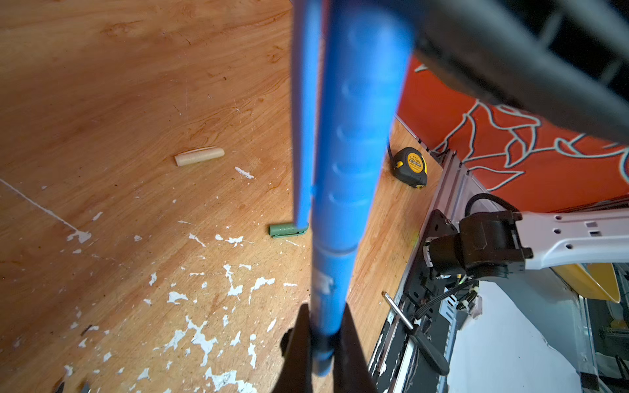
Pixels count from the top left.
Q: How far away from the viewer does the tape measure at (409, 164) sit?
A: 43.9 cm.
Q: check: width of the tape measure at (409, 164) < 20 cm? (Y/N)
A: Y.
